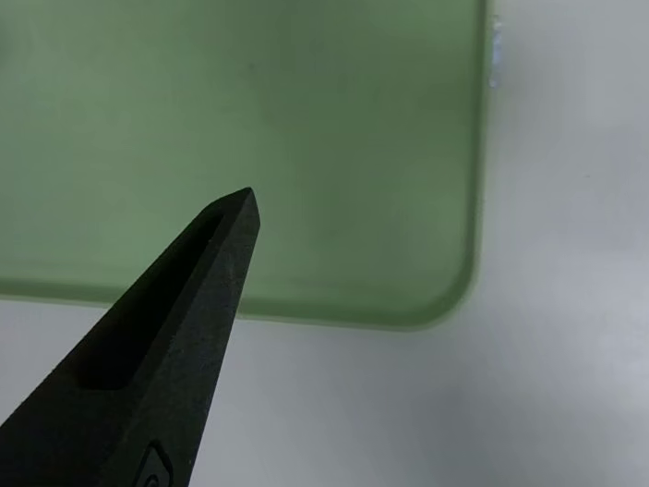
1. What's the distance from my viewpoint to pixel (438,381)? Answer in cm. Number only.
28.2
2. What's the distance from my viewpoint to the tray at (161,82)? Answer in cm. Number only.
29.8
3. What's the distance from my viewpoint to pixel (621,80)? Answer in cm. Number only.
23.7
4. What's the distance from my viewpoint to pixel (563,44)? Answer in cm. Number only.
24.2
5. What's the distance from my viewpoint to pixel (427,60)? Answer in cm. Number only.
25.9
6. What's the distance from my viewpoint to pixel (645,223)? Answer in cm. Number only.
24.3
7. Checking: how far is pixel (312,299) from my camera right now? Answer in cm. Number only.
29.3
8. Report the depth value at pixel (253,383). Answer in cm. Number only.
31.1
